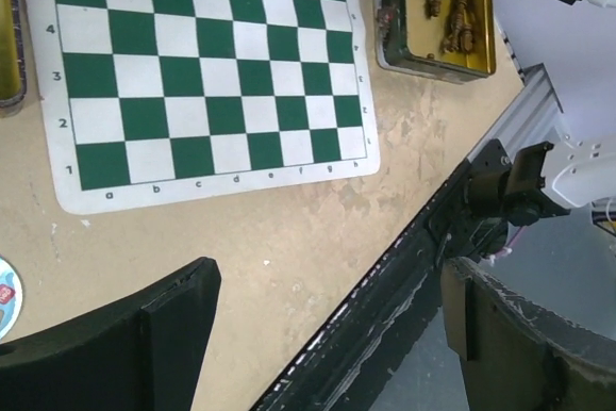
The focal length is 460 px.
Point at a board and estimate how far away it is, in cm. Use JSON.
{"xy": [198, 29], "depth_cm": 42.7}
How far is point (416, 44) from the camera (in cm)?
60.7
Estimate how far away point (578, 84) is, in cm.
76.4
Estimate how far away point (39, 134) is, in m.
0.350
